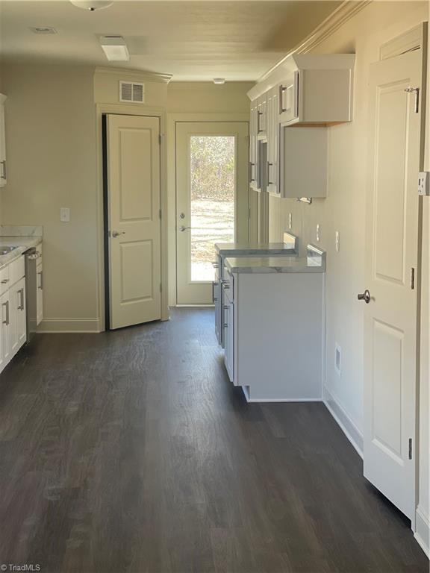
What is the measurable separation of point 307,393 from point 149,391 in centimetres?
109

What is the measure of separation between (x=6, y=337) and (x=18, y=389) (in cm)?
42

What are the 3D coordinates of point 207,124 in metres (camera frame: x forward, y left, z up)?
(8.42, 0.08, 1.82)

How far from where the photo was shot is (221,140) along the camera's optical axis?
27.9ft

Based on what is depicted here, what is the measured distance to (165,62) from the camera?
6.58 meters

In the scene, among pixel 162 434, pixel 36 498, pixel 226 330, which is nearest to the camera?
pixel 36 498

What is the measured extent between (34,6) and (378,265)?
98.6 inches

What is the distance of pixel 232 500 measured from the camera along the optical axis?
3.42m

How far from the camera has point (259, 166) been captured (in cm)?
611

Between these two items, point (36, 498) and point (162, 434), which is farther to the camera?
point (162, 434)

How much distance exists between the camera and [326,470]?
12.4ft

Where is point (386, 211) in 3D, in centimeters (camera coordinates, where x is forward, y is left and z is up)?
(328, -75, 33)

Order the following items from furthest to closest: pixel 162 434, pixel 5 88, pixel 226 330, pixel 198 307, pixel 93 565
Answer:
pixel 198 307 > pixel 5 88 > pixel 226 330 > pixel 162 434 > pixel 93 565

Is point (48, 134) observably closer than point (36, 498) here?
No

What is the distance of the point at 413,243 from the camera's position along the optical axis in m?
3.00

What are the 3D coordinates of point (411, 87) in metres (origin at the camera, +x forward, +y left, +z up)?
(2.97, -0.78, 0.79)

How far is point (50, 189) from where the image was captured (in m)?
7.12

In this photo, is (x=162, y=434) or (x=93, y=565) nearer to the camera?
(x=93, y=565)

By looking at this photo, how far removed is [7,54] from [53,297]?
2276 mm

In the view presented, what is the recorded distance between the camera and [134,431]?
4.37 meters

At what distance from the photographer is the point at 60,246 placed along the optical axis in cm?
719

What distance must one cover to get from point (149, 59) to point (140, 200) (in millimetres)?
1505

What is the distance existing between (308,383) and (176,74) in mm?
3923
